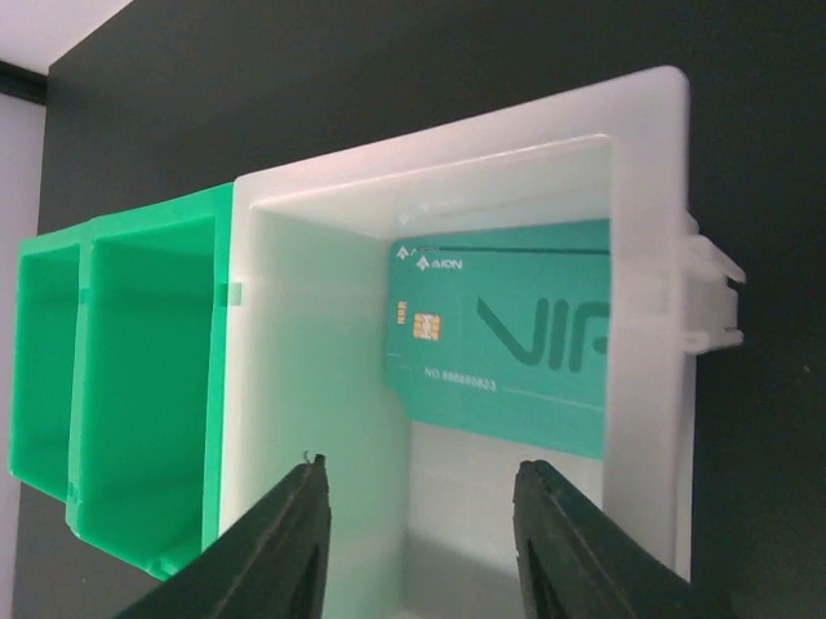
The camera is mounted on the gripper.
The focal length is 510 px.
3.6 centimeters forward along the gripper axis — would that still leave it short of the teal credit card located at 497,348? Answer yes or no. Yes
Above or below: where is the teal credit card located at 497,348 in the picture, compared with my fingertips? Above
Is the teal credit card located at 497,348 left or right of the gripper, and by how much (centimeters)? Right 2.4 centimeters
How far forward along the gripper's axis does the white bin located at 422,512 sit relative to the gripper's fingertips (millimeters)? 70 millimeters
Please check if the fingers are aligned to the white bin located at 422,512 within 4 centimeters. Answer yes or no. No
